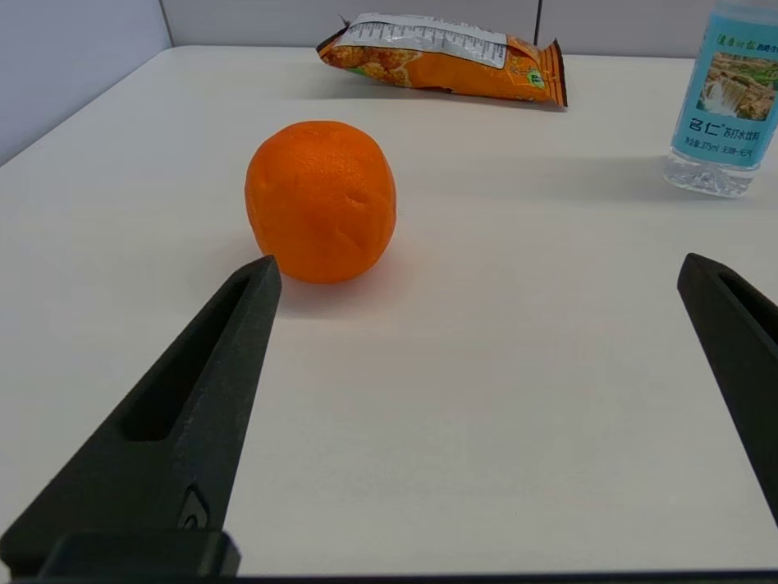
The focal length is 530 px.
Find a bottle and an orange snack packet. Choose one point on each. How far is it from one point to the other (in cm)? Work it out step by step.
Bottle: at (765, 24), depth ~ 28.7 cm
Orange snack packet: at (411, 51), depth ~ 45.1 cm
Offset across the image ~ 21.3 cm
Depth offset = 45.1 - 28.7 = 16.4 cm
Straight-line distance = sqrt(offset across the image**2 + depth offset**2) = sqrt(21.3**2 + 16.4**2) = 26.9 cm
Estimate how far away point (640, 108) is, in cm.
47.3
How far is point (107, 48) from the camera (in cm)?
48.3
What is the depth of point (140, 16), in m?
0.531
